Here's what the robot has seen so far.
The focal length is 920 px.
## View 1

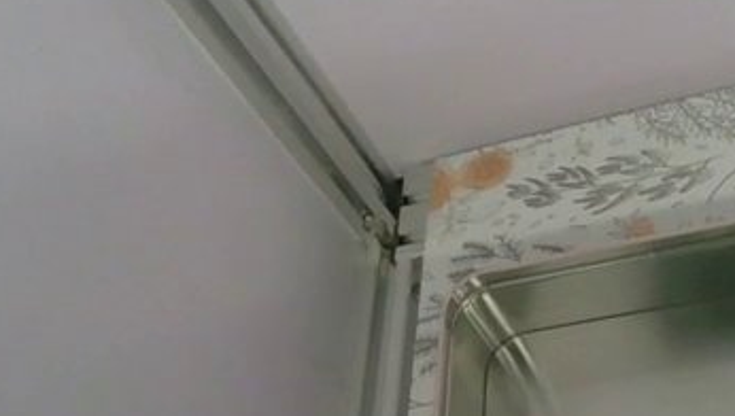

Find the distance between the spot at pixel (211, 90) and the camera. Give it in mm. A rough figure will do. 461
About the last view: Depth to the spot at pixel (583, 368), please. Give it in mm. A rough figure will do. 409
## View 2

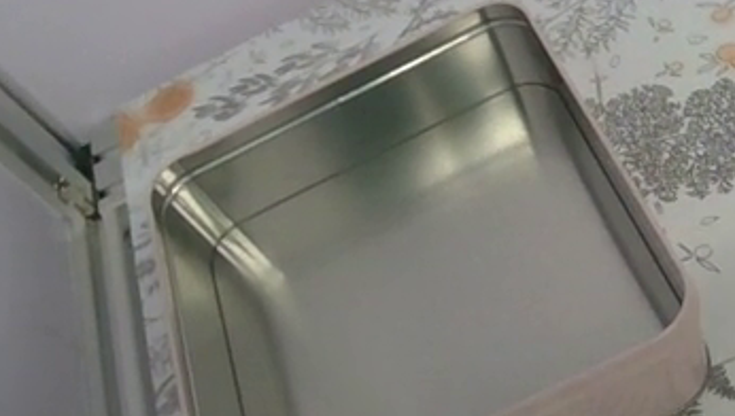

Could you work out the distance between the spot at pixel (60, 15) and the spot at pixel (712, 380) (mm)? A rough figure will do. 390
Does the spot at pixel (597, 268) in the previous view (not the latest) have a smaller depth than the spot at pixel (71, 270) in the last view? Yes.
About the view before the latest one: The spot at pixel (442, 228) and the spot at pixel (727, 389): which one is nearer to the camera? spot at pixel (727, 389)
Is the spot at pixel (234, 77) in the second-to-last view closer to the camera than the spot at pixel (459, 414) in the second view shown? No.
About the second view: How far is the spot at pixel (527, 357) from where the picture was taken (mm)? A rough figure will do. 360
